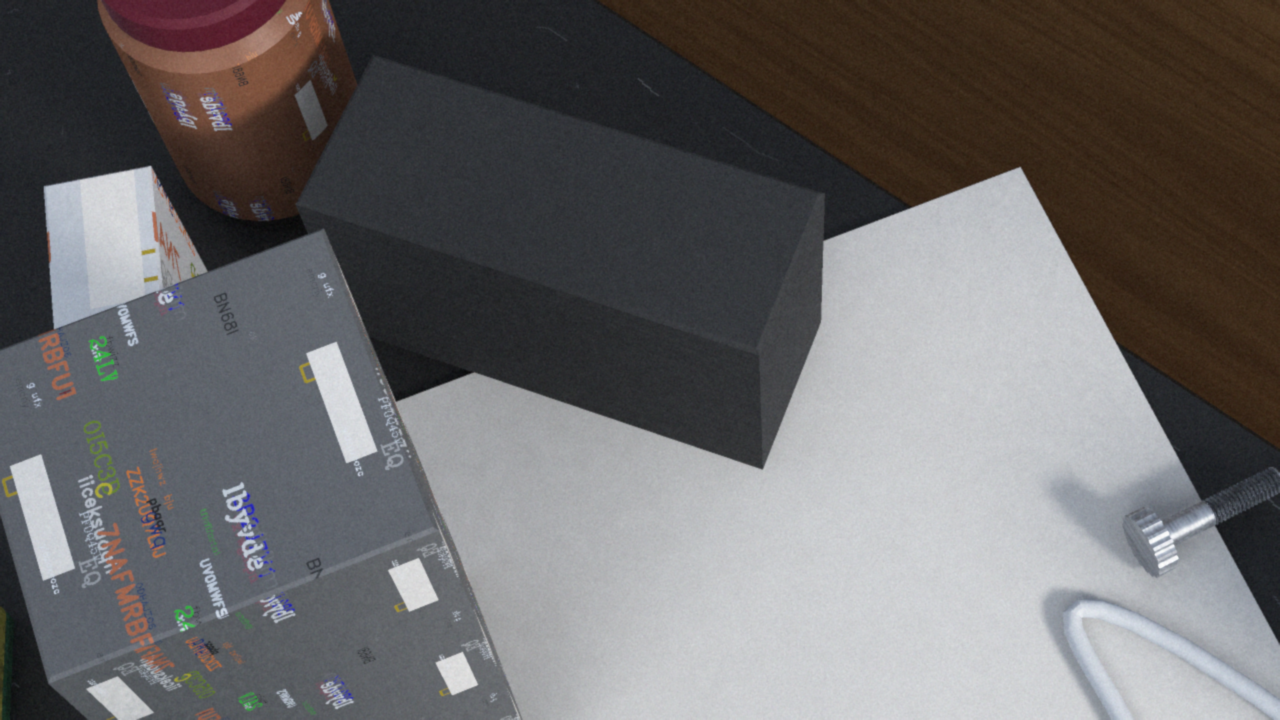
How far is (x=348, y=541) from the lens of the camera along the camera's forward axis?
40.4 centimetres

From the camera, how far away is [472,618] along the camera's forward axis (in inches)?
17.77

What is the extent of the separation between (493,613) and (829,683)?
9.8cm

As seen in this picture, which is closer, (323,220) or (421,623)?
(421,623)

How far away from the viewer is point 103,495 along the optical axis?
41.1 centimetres

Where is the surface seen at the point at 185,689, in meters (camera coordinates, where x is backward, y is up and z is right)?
(-0.424, -0.065, -0.090)

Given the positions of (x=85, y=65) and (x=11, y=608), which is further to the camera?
(x=85, y=65)

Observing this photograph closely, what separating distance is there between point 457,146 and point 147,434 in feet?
0.625

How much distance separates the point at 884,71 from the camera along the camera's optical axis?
1355 mm

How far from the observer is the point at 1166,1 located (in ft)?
3.605

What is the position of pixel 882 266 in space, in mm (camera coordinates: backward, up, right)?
(-653, 28, 74)

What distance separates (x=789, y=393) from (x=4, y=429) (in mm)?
269

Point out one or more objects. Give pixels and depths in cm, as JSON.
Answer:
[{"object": "block", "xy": [572, 257], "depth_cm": 56.9}]

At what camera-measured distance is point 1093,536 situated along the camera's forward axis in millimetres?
612

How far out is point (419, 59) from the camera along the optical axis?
0.698 metres

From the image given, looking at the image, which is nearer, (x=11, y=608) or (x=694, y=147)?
(x=11, y=608)

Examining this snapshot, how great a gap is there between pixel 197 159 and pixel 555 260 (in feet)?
0.443

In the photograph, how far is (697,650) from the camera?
60.6 cm
